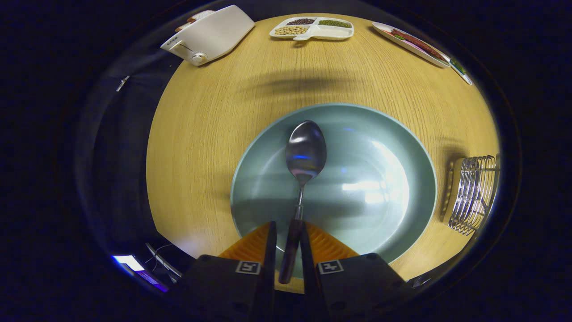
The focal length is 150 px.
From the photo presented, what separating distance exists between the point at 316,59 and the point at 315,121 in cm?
12.9

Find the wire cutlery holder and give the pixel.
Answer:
(474, 192)

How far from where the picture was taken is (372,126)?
0.404 ft

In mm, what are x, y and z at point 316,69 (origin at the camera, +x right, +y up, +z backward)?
(36, 149, -153)

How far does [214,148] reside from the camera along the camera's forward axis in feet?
0.62

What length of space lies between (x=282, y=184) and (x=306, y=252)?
0.279 ft

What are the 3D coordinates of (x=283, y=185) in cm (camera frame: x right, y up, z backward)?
(-0.7, -2.3, -15.1)

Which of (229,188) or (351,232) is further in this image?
(229,188)

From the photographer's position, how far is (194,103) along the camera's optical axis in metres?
0.21

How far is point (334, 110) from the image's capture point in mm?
124

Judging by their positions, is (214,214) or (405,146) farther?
(214,214)

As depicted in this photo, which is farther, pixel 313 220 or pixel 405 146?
pixel 313 220

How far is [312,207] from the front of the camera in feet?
0.48

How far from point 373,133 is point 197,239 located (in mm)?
337

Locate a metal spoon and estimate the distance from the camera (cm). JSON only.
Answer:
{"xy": [305, 154], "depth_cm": 13.6}

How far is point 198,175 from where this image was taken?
7.82 inches

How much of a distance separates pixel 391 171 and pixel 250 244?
0.481 ft

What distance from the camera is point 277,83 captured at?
0.548 feet

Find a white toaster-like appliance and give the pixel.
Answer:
(210,35)

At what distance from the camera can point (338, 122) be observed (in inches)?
5.24

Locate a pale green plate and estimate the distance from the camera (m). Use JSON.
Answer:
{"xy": [402, 147], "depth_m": 0.112}
